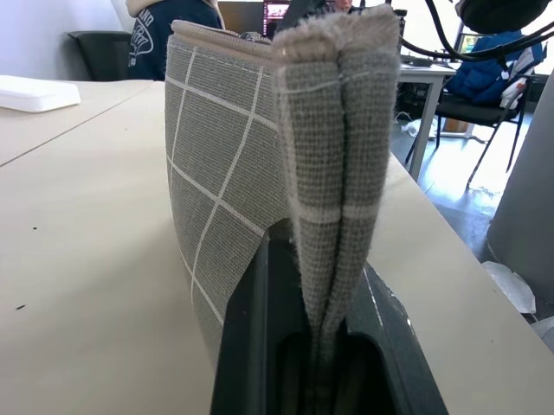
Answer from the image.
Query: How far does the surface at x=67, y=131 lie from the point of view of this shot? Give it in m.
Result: 0.432
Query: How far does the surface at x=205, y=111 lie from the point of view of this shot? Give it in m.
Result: 0.128
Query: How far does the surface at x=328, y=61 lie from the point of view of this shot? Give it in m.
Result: 0.059
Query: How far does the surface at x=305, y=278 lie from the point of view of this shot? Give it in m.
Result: 0.062
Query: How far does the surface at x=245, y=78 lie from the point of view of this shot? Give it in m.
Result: 0.107
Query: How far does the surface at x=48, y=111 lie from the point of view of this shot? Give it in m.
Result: 0.515
